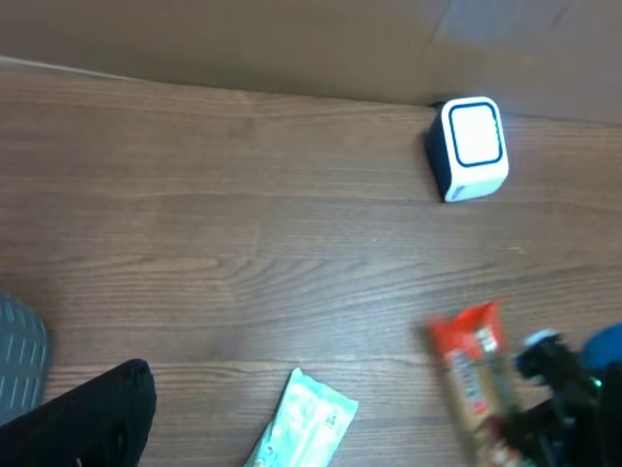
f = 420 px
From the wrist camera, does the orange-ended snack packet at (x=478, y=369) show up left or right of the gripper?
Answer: right
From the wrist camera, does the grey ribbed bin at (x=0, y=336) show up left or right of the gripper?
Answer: left
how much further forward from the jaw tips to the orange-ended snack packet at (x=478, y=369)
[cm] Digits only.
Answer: 28.7
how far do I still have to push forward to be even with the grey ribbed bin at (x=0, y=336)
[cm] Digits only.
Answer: 19.9
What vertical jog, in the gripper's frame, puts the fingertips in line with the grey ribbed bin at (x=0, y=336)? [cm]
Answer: down by 15.3
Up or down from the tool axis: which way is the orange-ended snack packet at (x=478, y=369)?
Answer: down
